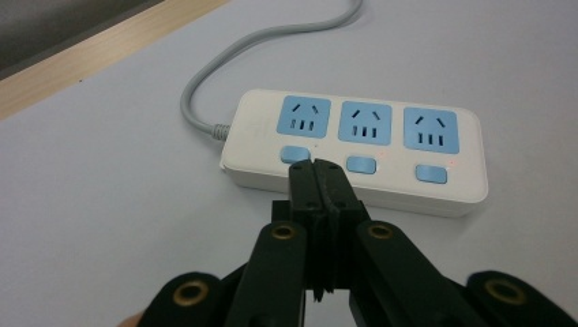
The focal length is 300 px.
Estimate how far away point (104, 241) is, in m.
0.206
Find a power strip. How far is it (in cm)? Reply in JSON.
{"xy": [406, 147], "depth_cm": 18.9}
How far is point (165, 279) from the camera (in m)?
0.191
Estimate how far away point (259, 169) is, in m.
0.192
